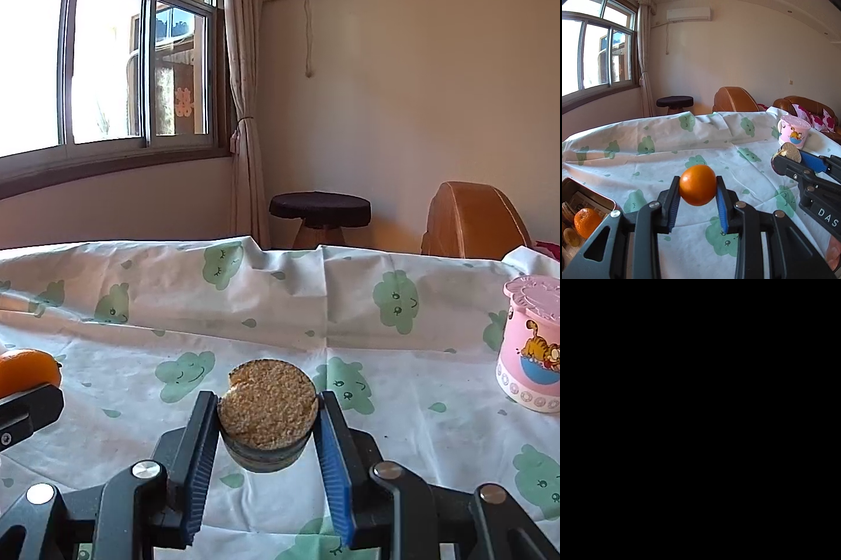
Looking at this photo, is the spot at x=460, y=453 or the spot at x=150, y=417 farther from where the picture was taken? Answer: The spot at x=150, y=417
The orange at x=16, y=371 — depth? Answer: 12.2 cm
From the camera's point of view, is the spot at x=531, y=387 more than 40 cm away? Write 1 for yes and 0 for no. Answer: 0
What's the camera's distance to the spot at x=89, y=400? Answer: 23.0 cm
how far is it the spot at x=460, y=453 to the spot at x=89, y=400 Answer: 26.5 cm
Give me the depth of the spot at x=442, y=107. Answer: 192.4 cm
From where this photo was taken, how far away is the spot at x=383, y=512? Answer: 6.5 cm
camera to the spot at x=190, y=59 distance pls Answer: 190.7 cm
